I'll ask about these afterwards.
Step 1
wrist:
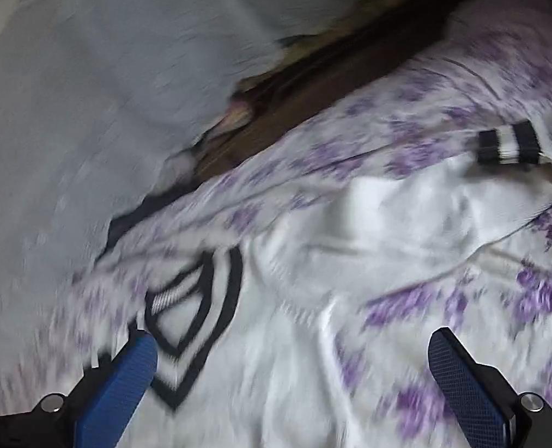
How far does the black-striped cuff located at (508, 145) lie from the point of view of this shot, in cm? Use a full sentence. Looking through the camera, the black-striped cuff located at (508, 145) is about 24.4 cm away.
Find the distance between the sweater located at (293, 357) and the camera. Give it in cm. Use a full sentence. From the lens, the sweater located at (293, 357) is about 25.7 cm away.
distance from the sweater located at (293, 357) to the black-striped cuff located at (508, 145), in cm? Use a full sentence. The vector from the sweater located at (293, 357) to the black-striped cuff located at (508, 145) has a length of 26.8 cm.
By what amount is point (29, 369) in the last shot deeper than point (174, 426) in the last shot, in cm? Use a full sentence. The difference in camera distance, point (29, 369) in the last shot minus point (174, 426) in the last shot, is 34.9 cm.
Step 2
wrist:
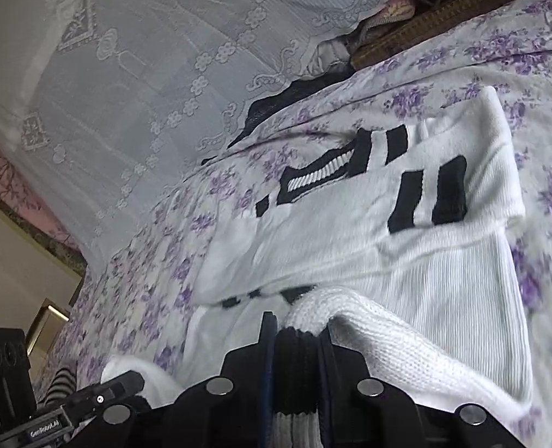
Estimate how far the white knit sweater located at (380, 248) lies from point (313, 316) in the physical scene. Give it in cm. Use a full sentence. The segment joining point (313, 316) and the white knit sweater located at (380, 248) has a length of 14.8 cm.
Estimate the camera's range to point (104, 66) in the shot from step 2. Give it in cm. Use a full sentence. Looking through the camera, point (104, 66) in the shot from step 2 is about 72.4 cm away.
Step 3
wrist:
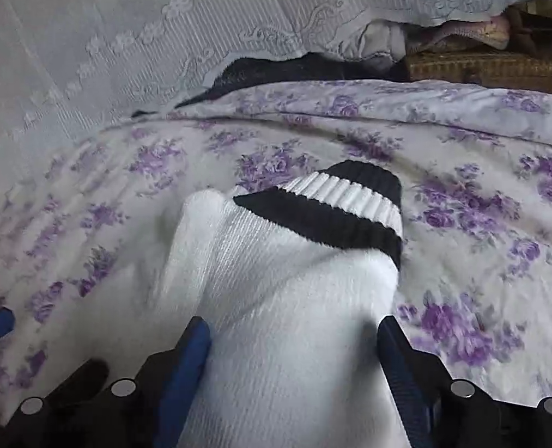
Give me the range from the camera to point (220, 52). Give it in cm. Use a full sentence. Seen from the camera, point (220, 52) lies at a depth of 48.0 cm.
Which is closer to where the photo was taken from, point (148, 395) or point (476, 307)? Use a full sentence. Between point (148, 395) and point (476, 307), the lens is nearest to point (148, 395).
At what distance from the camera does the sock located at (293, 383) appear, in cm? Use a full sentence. The scene depth at the sock located at (293, 383) is 9.8 cm.
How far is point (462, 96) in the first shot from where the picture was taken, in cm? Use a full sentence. The scene depth at point (462, 96) in the first shot is 32.2 cm.
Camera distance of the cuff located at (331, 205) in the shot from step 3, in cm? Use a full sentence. Along the camera's viewing axis, the cuff located at (331, 205) in the shot from step 3 is 17.1 cm out.
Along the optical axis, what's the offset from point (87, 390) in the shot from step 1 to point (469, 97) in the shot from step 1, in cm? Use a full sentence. The range offset of point (469, 97) in the shot from step 1 beyond point (87, 390) in the shot from step 1 is 24.2 cm.
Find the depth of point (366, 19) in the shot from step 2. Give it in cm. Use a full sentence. Seen from the camera, point (366, 19) in the shot from step 2 lies at a depth of 52.4 cm.
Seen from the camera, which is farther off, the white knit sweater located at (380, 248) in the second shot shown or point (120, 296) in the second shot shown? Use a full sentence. For the white knit sweater located at (380, 248) in the second shot shown versus point (120, 296) in the second shot shown, the deeper object is point (120, 296) in the second shot shown.
